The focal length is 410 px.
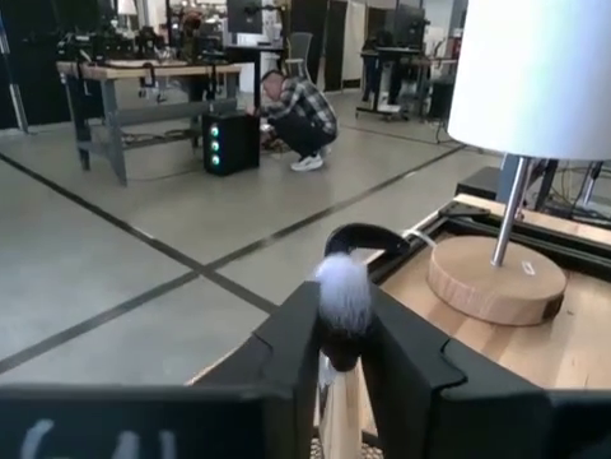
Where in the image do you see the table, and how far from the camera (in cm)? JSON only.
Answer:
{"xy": [140, 72], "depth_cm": 285.1}

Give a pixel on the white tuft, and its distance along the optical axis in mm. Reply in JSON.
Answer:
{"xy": [344, 296], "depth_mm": 98}

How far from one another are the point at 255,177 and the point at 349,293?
3434 millimetres

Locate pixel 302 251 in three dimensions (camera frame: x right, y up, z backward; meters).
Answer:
(-0.019, -0.126, -2.328)

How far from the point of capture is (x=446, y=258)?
46.6 cm

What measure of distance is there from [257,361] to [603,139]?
0.380 m

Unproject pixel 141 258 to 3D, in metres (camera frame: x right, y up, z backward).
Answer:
(-0.867, -0.152, -2.185)

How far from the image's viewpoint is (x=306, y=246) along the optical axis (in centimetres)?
238.0

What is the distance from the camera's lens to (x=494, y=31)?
347mm

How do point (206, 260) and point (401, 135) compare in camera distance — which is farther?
point (401, 135)

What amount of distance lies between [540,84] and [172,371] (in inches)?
56.97

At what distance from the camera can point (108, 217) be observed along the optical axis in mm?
2648

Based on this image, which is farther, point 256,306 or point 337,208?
point 337,208

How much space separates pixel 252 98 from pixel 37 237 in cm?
229.7

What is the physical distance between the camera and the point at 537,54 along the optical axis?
0.327 meters

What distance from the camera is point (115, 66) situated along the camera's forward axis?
2.821 metres

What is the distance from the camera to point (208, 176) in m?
3.476

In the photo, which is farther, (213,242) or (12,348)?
(213,242)

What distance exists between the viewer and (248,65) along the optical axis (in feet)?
12.781
